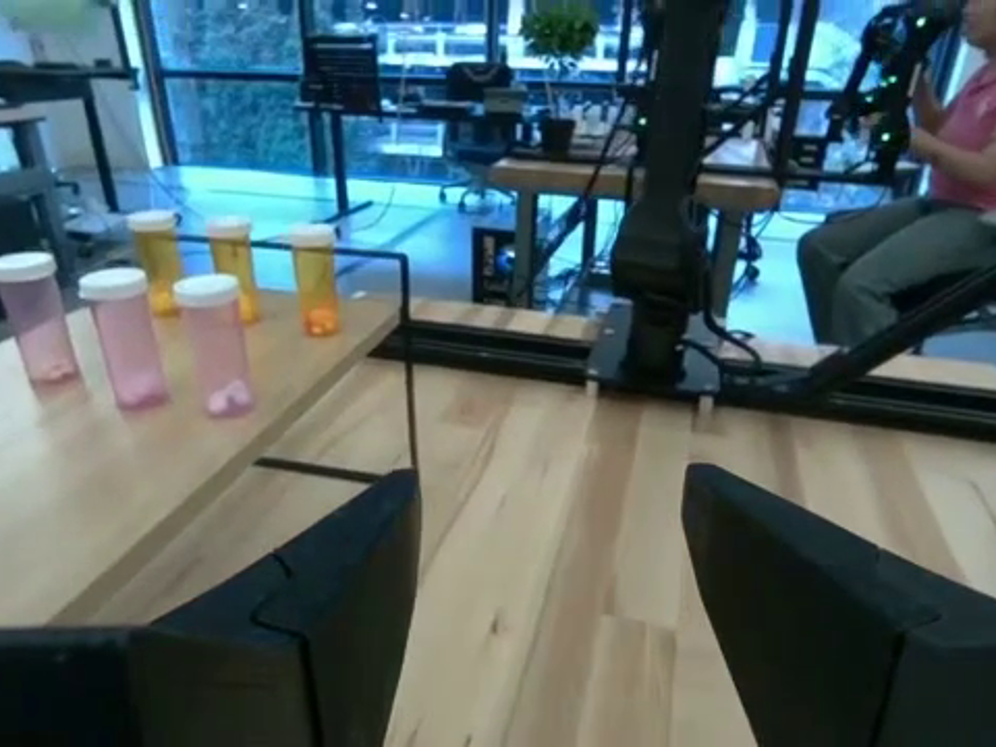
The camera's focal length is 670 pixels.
Does shifting the pink bottle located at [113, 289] leftward increase its distance from the gripper? Yes
Which lateral side of the white cap located at [30, 266], as seen in the photo, are the fingertips on? Right
